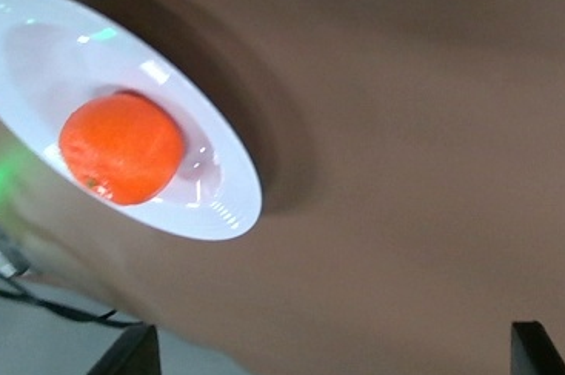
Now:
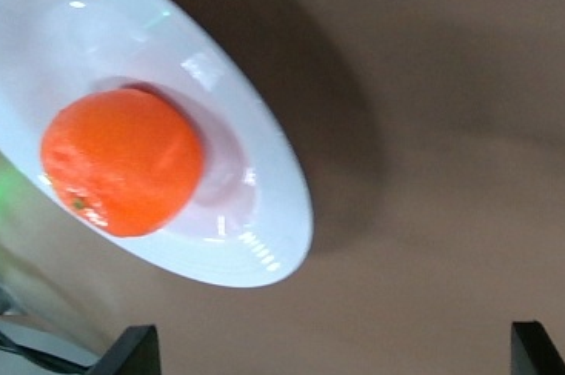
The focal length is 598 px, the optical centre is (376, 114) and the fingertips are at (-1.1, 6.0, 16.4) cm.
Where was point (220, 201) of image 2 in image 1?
[196, 176]
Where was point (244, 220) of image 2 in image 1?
[214, 191]
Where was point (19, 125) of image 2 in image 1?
[39, 123]
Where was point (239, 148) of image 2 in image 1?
[206, 137]
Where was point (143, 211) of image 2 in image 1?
[140, 186]
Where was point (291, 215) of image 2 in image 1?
[247, 187]
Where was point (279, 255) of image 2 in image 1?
[239, 216]
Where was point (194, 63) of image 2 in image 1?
[166, 78]
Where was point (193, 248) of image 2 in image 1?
[177, 212]
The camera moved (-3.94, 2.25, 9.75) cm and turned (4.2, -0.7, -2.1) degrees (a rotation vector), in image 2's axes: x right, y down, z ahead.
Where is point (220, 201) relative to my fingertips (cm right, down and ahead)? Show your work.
Match in image 1: (196, 176)
Lens distortion: small
Without the rotation = (196, 176) rotated by (-4.2, 0.7, 2.1) degrees = (199, 214)
Parallax in x = 199 - 220 = -21 px
Pixels from centre = 199 - 376 = -177 px
Depth = (focal length · move right - pixels from centre · move ahead) / parallax = (598 · (-3.94) - (-177) · 9.75) / (-21) = (-2356.12 - (-1725.75)) / (-21) = -630.37 / (-21) = 30.0 cm
Right of the camera = (x - centre x) · depth / focal length = (220 - 376) · 30.0 / 598 = -7.8 cm
Down from the camera = (y - centre y) · depth / focal length = (201 - 114) · 30.0 / 598 = 4.4 cm
From the fingertips = (right, down, depth) - fingertips = (-7.8, 4.4, 30.0) - (-1.1, 6.0, 16.4) = (-6.7, -1.6, 13.6) cm
Would the fingertips close on that exact spot? no
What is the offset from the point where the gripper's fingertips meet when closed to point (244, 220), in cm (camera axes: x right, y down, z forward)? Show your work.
Match in image 1: (214, 191)
Lens distortion: small
Without the rotation = (214, 191) rotated by (-4.2, 0.7, 2.1) degrees = (216, 230)
Parallax in x = 216 - 244 = -28 px
Pixels from centre = 216 - 376 = -160 px
Depth = (focal length · move right - pixels from centre · move ahead) / parallax = (598 · (-3.94) - (-160) · 9.75) / (-28) = (-2356.12 - (-1560)) / (-28) = -796.12 / (-28) = 28.4 cm
Right of the camera = (x - centre x) · depth / focal length = (244 - 376) · 28.4 / 598 = -6.3 cm
Down from the camera = (y - centre y) · depth / focal length = (220 - 114) · 28.4 / 598 = 5.0 cm
From the fingertips = (right, down, depth) - fingertips = (-6.3, 5.0, 28.4) - (-1.1, 6.0, 16.4) = (-5.2, -1.0, 12.0) cm
Would the fingertips close on that exact spot? no
